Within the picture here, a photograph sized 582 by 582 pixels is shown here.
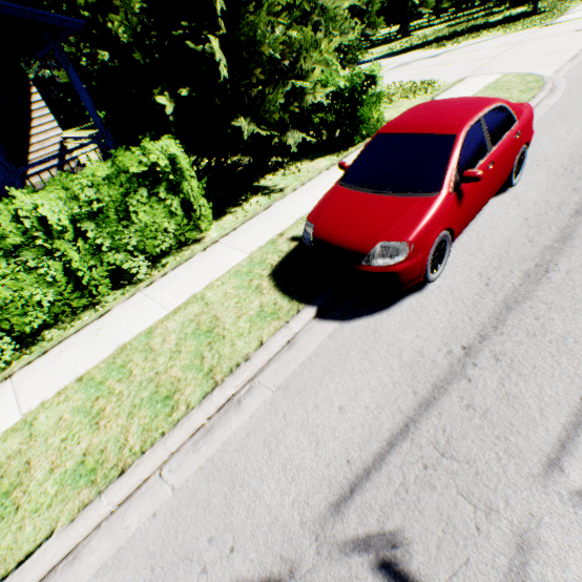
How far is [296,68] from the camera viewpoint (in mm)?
7616

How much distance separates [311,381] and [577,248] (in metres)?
3.94

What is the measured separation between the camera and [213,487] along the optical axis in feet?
10.5

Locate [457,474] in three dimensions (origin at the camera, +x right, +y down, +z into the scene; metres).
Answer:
(1.37, 1.50, 2.78)

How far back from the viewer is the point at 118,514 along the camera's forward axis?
3.24m

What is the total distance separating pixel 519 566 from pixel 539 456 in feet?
2.73

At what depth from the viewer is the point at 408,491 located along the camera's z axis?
278cm

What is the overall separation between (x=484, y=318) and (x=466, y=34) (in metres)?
27.2

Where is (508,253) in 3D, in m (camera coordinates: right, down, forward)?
(3.05, -0.52, 4.67)

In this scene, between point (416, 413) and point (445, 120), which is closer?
point (416, 413)

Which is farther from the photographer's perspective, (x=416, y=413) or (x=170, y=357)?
(x=170, y=357)

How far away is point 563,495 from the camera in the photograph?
2501mm

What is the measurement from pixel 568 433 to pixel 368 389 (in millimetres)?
1689

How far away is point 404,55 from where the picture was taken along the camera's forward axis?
862 inches

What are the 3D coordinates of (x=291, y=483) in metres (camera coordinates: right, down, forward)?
(0.01, 1.73, 3.05)

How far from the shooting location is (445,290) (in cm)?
442

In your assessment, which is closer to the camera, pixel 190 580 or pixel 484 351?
pixel 190 580

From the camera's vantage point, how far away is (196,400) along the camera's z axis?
12.8ft

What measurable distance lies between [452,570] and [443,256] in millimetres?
3451

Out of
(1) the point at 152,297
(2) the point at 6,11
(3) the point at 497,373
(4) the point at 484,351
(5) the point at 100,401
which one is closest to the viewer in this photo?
(3) the point at 497,373

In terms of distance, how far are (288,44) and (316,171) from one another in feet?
9.18

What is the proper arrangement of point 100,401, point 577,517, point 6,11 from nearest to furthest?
point 577,517 → point 100,401 → point 6,11

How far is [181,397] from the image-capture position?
3993mm
